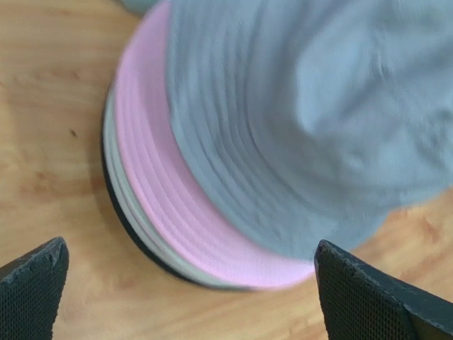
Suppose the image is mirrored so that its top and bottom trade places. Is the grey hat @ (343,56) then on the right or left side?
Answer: Right.
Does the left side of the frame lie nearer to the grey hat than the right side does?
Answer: No.
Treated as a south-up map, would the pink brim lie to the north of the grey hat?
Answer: Yes.
